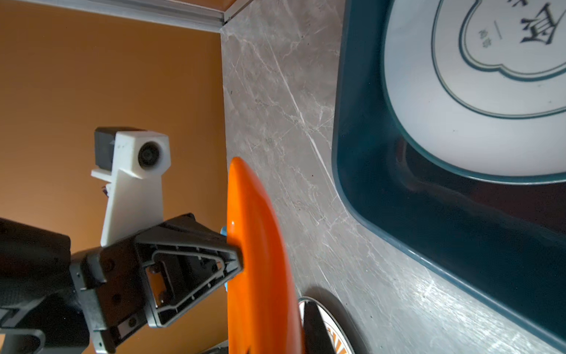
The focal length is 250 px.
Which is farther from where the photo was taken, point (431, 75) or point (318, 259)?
point (318, 259)

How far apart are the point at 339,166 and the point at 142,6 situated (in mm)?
641

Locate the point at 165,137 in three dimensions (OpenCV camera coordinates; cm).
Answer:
(-9.5, -3.1, 20.5)

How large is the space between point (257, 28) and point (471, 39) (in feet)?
1.337

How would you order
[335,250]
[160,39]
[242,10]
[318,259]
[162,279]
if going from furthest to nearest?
[160,39]
[242,10]
[318,259]
[335,250]
[162,279]

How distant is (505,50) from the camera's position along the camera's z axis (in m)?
0.148

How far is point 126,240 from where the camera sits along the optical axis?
182 mm

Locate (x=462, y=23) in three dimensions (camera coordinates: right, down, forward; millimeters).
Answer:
(125, -100, 167)

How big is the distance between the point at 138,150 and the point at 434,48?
0.767 feet

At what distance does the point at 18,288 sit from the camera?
0.188m

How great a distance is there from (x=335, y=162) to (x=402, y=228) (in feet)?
0.250

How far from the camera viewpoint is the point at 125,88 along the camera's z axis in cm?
61.7

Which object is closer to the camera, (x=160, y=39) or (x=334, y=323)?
(x=334, y=323)

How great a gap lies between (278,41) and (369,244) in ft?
1.102

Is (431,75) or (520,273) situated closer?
(520,273)

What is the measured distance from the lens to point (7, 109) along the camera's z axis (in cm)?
53.3

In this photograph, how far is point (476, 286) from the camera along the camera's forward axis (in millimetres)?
139

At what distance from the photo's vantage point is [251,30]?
1.654 ft

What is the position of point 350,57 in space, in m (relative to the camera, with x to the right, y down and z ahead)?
(0.056, -0.094, 0.205)

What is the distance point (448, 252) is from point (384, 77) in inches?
5.45

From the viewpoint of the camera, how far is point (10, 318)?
19.8 centimetres

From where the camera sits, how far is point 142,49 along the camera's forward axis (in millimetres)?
617

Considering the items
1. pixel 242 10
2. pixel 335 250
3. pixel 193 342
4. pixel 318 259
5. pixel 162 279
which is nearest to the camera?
pixel 162 279
